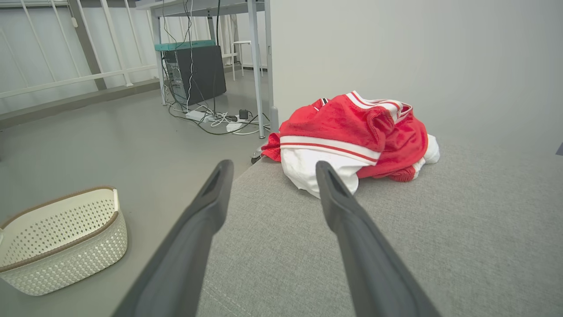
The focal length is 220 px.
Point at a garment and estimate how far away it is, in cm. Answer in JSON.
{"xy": [354, 132], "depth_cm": 26.9}
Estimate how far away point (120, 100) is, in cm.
237.1
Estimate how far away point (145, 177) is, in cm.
107.6
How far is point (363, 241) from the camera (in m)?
0.065
